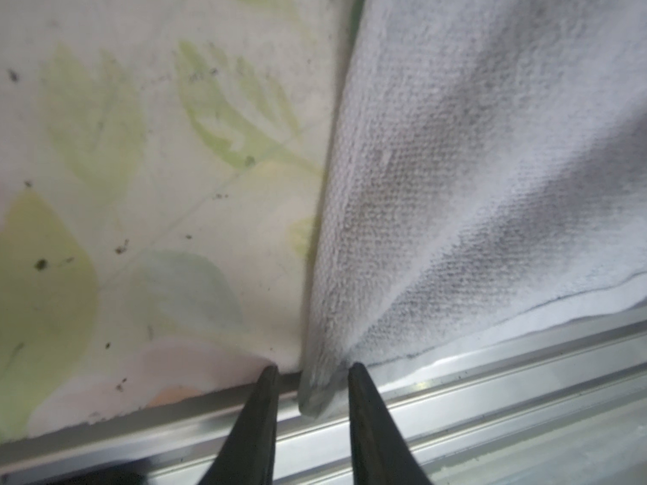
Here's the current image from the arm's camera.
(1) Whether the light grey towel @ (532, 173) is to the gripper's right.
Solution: Yes.
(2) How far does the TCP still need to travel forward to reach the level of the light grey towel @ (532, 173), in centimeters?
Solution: Approx. 2.2 centimeters.
